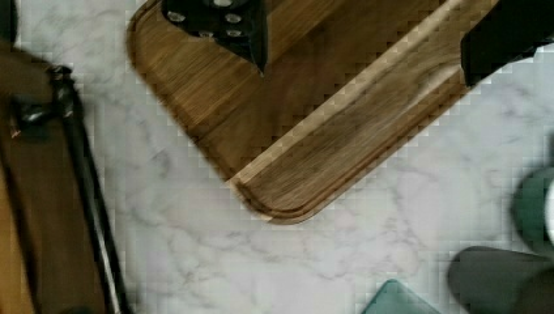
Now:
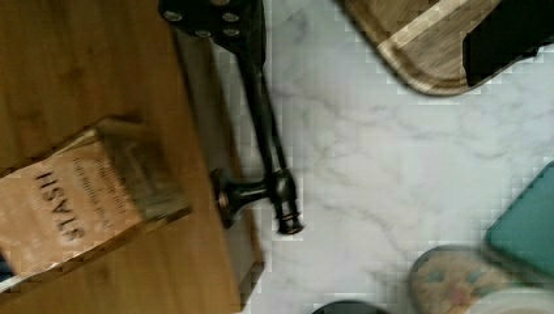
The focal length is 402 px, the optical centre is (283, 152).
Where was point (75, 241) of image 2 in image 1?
out of view
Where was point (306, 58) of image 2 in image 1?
[169, 191]
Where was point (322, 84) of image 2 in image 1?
[184, 214]
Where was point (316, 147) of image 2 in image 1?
[181, 272]
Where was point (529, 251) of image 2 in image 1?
out of view
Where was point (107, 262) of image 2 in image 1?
out of view
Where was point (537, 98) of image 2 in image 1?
[369, 222]
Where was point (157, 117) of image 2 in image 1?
out of view
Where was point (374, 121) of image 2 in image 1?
[230, 246]
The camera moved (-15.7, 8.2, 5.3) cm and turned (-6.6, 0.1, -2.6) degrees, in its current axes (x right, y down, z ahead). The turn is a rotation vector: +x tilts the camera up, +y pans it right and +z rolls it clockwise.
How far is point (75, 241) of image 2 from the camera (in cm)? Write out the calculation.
In image 1: out of view, so can't triangulate
Depth ≈ 25.8 cm
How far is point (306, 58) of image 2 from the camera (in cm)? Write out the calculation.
In image 1: (169, 191)
Lens distortion: small
Corrected for the turn = (169, 191) rotated by (6.6, -0.1, 2.6) degrees = (168, 139)
Disparity in x = 168 - 306 = -138 px
Pixels from centre = 168 - 283 = -115 px
Depth = (focal length * move right - pixels from centre * move ahead) / disparity = (402 * (-15.7) - (-115) * 5.3) / (-138) = (-6311.4 - (-609.5)) / (-138) = -5701.9 / (-138) = 41.3 cm
